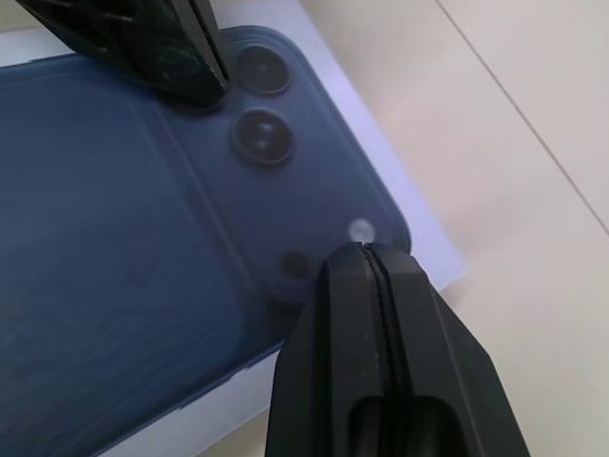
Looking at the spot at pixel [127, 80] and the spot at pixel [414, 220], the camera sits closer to the spot at pixel [127, 80].
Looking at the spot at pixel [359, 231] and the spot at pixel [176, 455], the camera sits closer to the spot at pixel [176, 455].
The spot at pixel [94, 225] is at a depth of 0.092 m.
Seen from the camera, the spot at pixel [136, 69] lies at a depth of 0.101 m.
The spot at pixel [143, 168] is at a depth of 0.100 m.
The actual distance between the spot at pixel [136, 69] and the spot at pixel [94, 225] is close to 0.036 m.
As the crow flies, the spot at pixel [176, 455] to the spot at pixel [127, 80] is 0.080 m.
